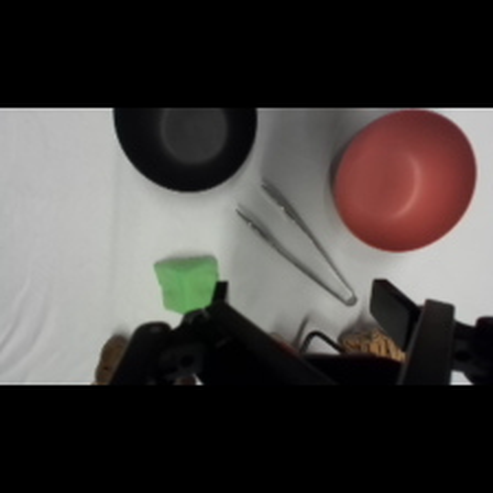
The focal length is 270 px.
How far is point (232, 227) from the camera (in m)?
0.411
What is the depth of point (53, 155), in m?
0.393
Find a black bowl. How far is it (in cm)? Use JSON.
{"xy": [185, 144], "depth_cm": 38.6}
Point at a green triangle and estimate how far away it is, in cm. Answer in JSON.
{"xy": [185, 282], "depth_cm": 38.8}
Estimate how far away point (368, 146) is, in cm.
36.8
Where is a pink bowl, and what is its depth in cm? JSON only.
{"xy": [406, 179], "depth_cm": 38.4}
